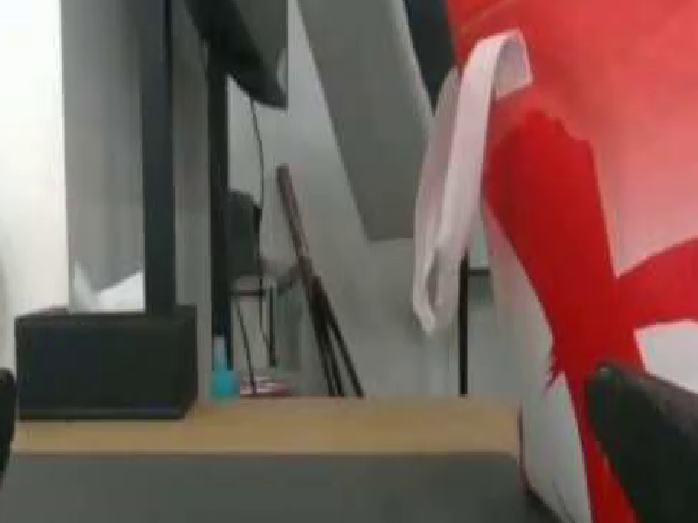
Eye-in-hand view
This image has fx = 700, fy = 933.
> From this vantage point, how far off is the spot at (558, 198)?
a) 267 millimetres
b) 135 millimetres
c) 376 millimetres
d) 190 millimetres
c
> What's the depth of the spot at (90, 192) in this frame?
a) 535 millimetres
b) 980 millimetres
c) 3283 millimetres
d) 1794 millimetres
b
> quick check: the spot at (500, 522) or the spot at (623, 136) closer to cam?
a) the spot at (623, 136)
b) the spot at (500, 522)
a
> Of the spot at (328, 257) and the spot at (454, 476), which one is farther from the camera?
a) the spot at (454, 476)
b) the spot at (328, 257)
b
> quick q: the spot at (561, 101) under 200 millimetres from the cam?
a) No
b) Yes
a
